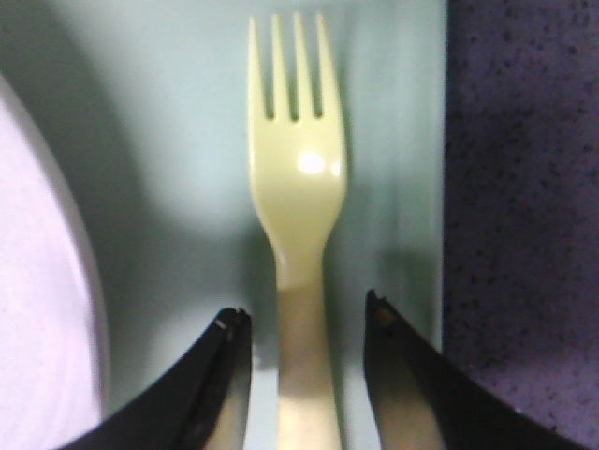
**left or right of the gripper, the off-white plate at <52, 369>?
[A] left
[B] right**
A

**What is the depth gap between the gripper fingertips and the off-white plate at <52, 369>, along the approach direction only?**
1.3 centimetres

